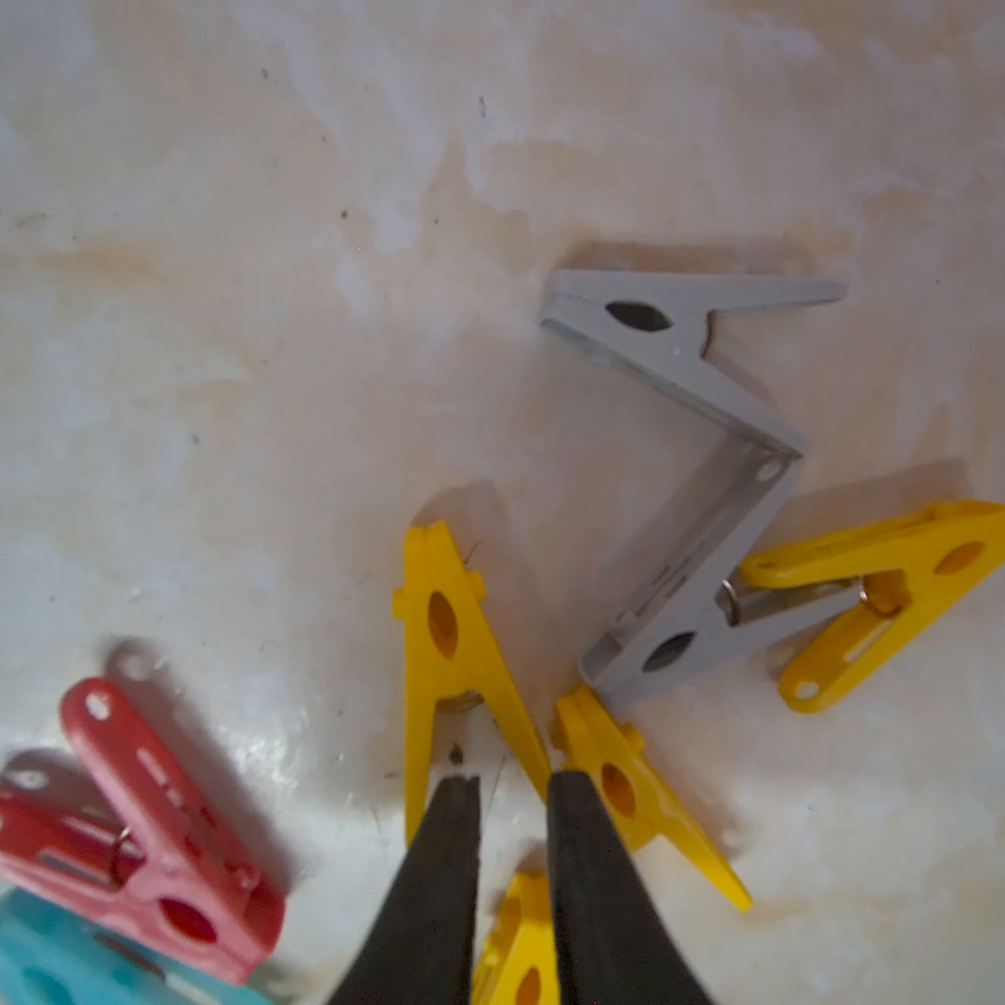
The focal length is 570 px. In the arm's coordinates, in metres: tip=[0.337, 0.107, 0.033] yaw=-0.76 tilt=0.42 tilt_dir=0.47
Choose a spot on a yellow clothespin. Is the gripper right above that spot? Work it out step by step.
Yellow clothespin: pixel (517, 937)
Where the gripper would land: (517, 780)
Offset right in the image ≈ 0.000 m
Offset up in the image ≈ -0.028 m
Image right, in the arm's axes = (cos(yaw), sin(yaw)) = (cos(-0.76), sin(-0.76)) = (0.725, -0.689)
Image up, in the arm's axes = (-sin(yaw), cos(yaw)) = (0.689, 0.725)
Move = offset right · image right + offset up · image up = 0.000 · (0.725, -0.689) + (-0.028) · (0.689, 0.725) = (-0.019, -0.020) m
New position = tip + move = (0.337, 0.107) + (-0.019, -0.020) = (0.318, 0.087) m
Distance to move = √((-0.019)² + (-0.020)²) = 0.028 m
Lined up (within 0.02 m)? 0.028 ≥ 0.02, so no
